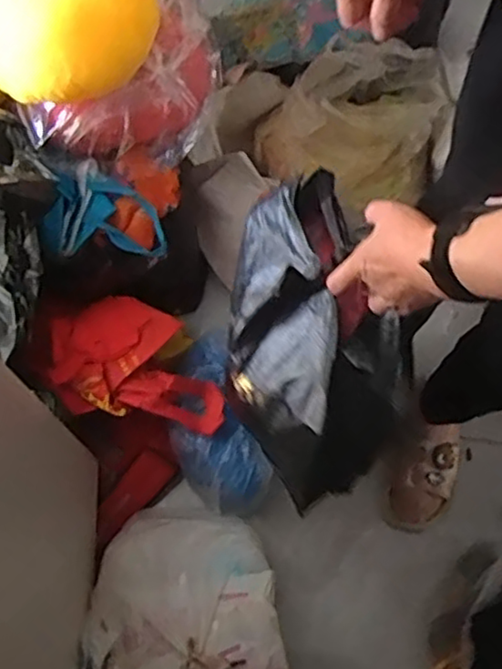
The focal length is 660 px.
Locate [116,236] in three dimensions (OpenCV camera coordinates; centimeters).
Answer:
(-20.6, -15.0, 100.2)

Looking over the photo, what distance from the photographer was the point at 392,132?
1.220 metres

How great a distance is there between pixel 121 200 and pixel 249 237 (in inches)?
10.44

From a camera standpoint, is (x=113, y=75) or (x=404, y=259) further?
(x=113, y=75)

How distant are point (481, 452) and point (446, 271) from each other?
79.3cm

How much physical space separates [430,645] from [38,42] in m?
1.039

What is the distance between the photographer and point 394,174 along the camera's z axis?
4.126ft

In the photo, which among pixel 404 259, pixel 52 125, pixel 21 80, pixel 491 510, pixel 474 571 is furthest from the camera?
pixel 491 510

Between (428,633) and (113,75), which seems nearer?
(113,75)

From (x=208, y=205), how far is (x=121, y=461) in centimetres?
48.6

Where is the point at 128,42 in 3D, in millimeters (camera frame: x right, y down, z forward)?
(-158, -375, 843)

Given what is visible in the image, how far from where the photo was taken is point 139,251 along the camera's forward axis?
102.9 cm

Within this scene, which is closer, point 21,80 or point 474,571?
point 21,80

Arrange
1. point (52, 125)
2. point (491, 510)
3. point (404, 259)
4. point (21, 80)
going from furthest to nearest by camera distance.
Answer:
point (491, 510), point (52, 125), point (21, 80), point (404, 259)

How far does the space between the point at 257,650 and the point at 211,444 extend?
1.040ft

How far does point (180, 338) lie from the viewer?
110.6 cm

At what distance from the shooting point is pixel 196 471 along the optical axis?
1.055 meters

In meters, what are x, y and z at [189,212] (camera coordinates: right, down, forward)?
(-0.114, -0.224, 1.205)

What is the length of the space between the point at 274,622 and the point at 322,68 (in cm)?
93.8

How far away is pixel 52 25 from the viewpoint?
0.786m

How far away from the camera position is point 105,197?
99.9 cm

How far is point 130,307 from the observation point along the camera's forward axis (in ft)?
3.574

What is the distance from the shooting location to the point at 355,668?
104.4cm
